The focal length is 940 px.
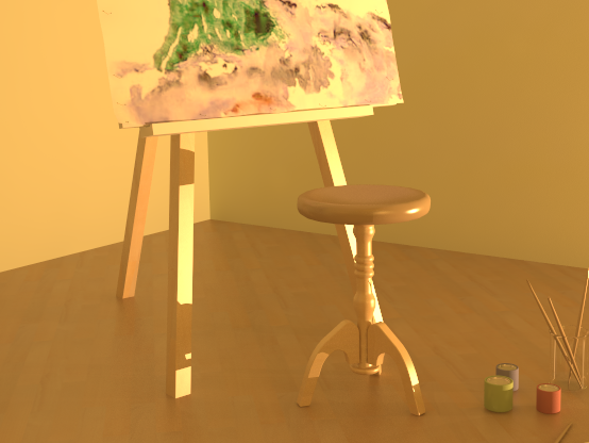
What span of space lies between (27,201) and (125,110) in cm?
178

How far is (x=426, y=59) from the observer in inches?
163

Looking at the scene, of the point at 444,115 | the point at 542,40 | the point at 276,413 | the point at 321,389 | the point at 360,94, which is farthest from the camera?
the point at 444,115

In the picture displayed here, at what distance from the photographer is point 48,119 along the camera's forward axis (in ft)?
13.5

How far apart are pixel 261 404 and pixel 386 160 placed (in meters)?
2.03

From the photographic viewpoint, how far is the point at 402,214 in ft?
7.61

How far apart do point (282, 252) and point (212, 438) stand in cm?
197

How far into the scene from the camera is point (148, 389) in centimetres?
265

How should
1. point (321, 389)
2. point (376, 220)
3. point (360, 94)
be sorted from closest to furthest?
point (376, 220)
point (321, 389)
point (360, 94)

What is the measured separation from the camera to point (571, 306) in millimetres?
3354

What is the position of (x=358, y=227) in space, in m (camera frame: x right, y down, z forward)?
(0.17, 0.01, 2.46)

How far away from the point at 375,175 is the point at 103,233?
51.5 inches

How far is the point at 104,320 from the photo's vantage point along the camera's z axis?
3296mm

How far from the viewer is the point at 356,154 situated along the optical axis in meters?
4.44

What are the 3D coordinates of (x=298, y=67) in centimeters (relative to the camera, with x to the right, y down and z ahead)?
(1, -46, 282)

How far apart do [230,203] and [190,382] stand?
7.64ft

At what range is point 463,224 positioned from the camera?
4168 millimetres

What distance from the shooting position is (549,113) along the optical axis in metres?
3.85

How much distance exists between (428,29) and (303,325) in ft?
5.24

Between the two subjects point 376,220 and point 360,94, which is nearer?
point 376,220

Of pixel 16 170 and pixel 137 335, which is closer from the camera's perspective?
pixel 137 335

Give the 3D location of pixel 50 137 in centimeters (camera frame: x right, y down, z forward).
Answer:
(-107, -37, 413)

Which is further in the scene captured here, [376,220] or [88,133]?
[88,133]
